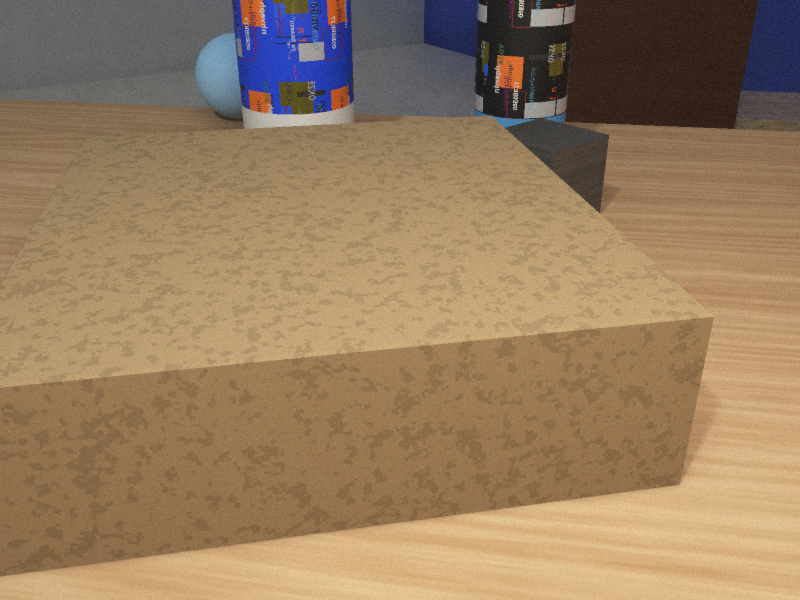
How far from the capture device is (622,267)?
25.4 centimetres

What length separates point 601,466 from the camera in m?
0.24

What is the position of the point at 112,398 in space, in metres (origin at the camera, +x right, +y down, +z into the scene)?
(-0.073, 0.025, 0.204)

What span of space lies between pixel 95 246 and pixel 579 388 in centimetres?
16.6

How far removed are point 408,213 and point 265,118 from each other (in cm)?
25.3

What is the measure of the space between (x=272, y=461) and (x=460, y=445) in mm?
54

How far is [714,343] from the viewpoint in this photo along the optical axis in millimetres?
335

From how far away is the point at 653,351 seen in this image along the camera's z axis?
22.9cm

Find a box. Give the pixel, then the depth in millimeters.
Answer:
(325,341), 214 millimeters

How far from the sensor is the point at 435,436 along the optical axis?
22.8 cm

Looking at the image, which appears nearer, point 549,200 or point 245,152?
point 549,200

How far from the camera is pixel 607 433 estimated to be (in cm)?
24.0

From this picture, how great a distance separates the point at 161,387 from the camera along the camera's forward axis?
205 mm

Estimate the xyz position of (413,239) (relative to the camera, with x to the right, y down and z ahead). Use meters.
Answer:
(0.005, -0.021, 0.275)

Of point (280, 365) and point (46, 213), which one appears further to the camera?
point (46, 213)

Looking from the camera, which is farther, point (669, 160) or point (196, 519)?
point (669, 160)

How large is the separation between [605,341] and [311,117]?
338 millimetres

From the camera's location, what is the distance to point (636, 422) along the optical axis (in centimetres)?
24.0
